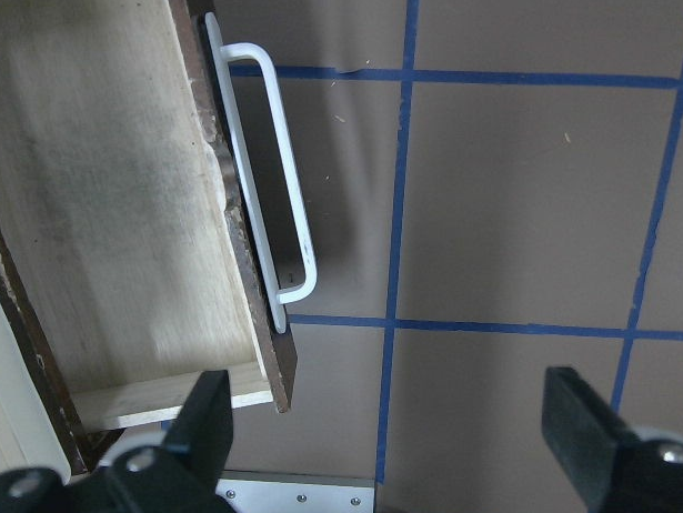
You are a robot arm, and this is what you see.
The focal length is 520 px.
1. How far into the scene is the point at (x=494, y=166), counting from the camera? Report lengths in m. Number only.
0.471
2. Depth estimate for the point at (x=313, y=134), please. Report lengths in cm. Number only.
47.2
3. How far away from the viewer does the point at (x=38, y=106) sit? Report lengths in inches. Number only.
13.9
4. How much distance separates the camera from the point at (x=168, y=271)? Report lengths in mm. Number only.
384
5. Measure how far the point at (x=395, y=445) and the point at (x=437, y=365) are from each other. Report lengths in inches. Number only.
4.2
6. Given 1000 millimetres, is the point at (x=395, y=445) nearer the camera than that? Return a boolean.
True
